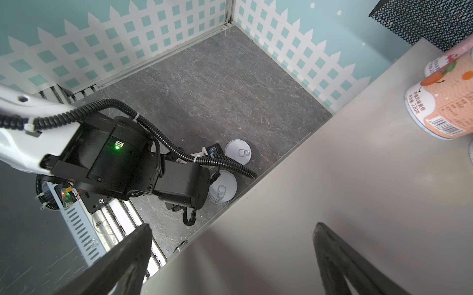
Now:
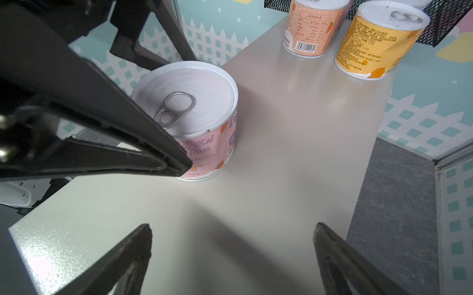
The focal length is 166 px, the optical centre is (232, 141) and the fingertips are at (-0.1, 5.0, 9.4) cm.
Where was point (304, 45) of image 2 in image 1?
[446, 124]
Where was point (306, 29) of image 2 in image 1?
[467, 111]
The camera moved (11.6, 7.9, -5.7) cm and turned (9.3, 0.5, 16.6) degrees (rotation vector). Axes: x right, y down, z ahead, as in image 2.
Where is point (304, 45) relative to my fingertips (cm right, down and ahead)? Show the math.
Match in image 1: (446, 124)
Lens distortion: small
With the camera's turn undone = (446, 124) rotated by (-9.3, -0.5, -16.6) degrees = (426, 93)
Disparity in x = 426 − 304 = 122 px
Pixels from centre = 426 − 232 = 194 px
Depth = (focal length × move right − pixels from centre × move ahead) ÷ disparity = (166 × 11.6 − 194 × (-5.7)) ÷ 122 = (1925.6 − (-1105.8)) ÷ 122 = 3031.4 ÷ 122 = 24.8 cm
Right of the camera ≈ 10.8 cm
Down from the camera ≈ -13.4 cm
Offset = (right, down, depth) − fingertips = (10.8, -13.4, 24.8) − (-0.1, 5.0, 9.4) = (10.9, -18.4, 15.4) cm
Is that point where the fingertips would close? no
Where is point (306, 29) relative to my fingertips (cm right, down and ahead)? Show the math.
Match in image 1: (467, 111)
Lens distortion: small
With the camera's turn undone = (467, 111) rotated by (-9.3, -0.5, -16.6) degrees = (439, 77)
Disparity in x = 439 − 306 = 133 px
Pixels from centre = 439 − 232 = 207 px
Depth = (focal length × move right − pixels from centre × move ahead) ÷ disparity = (166 × 11.6 − 207 × (-5.7)) ÷ 133 = (1925.6 − (-1179.9)) ÷ 133 = 3105.5 ÷ 133 = 23.3 cm
Right of the camera ≈ 10.5 cm
Down from the camera ≈ -14.7 cm
Offset = (right, down, depth) − fingertips = (10.5, -14.7, 23.3) − (-0.1, 5.0, 9.4) = (10.6, -19.7, 13.9) cm
Is that point where the fingertips would close? no
